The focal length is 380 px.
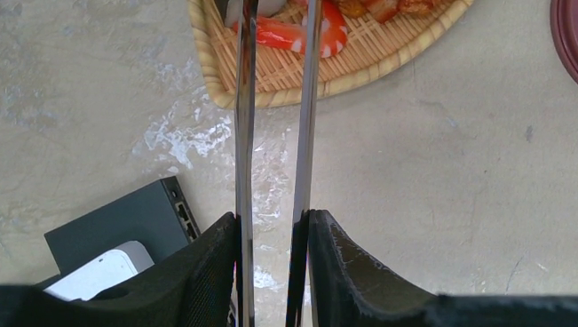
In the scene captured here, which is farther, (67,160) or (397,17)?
(67,160)

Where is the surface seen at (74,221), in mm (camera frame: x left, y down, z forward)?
(154, 42, 279)

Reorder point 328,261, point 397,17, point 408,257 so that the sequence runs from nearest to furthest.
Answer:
1. point 328,261
2. point 397,17
3. point 408,257

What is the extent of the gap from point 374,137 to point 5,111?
29.1 cm

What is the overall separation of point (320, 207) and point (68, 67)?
0.734 ft

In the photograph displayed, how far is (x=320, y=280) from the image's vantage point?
0.11m

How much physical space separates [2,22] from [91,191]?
153mm

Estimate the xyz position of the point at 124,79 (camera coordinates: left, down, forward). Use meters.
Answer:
(0.126, -0.065, 0.294)

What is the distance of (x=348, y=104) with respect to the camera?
0.27 meters

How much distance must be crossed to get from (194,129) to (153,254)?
94mm

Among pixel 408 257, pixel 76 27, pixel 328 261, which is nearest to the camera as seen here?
pixel 328 261

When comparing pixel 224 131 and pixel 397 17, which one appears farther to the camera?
pixel 224 131

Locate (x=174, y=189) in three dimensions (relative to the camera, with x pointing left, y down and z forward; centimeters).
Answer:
(8.3, 1.9, 28.1)

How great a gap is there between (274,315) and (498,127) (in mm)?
211

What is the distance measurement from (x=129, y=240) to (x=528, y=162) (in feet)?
0.94

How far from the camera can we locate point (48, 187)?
1.010ft

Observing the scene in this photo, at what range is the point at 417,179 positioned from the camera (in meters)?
0.27

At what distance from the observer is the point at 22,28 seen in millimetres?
302

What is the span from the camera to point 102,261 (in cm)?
25.4

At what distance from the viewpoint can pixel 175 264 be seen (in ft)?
0.30

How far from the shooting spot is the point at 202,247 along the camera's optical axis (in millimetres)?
102

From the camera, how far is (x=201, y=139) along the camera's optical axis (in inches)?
11.38

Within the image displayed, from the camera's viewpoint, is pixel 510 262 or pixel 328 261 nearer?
pixel 328 261
